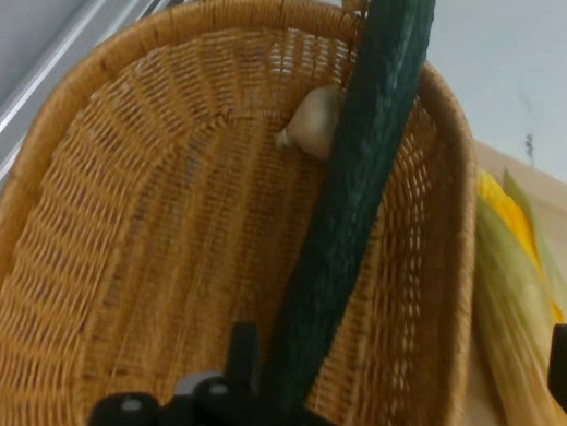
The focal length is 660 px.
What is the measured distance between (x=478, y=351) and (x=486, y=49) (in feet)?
0.804

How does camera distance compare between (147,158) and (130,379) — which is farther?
(147,158)

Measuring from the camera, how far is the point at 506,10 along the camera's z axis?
0.536m

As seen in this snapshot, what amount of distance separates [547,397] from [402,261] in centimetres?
11.5

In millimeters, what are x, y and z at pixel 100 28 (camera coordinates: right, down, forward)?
(-169, -171, 621)

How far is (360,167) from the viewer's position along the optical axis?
36.2 centimetres

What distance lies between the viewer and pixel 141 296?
418 mm

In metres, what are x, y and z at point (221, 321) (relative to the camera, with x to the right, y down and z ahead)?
(-0.038, 0.067, 0.409)

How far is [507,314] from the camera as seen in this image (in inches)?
14.60

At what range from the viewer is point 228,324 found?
40.7 cm

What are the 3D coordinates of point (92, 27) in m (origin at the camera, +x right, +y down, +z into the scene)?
(-0.177, -0.171, 0.619)

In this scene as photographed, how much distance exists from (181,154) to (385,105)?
164mm

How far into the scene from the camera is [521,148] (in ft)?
1.557

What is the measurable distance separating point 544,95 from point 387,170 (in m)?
0.195

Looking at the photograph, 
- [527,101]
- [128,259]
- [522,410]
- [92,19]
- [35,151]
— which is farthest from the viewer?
[92,19]

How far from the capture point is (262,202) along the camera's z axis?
44.6 centimetres

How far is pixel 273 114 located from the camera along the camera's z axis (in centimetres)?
47.9

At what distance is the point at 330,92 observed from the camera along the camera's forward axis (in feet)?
1.427

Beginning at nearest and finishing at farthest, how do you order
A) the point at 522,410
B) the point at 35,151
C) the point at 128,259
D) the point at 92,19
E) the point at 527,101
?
the point at 522,410
the point at 35,151
the point at 128,259
the point at 527,101
the point at 92,19

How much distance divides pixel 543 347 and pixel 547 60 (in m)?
0.254

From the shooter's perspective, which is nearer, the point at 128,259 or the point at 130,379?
the point at 130,379

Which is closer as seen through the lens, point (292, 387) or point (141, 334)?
point (292, 387)

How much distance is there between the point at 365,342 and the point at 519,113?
0.707 feet
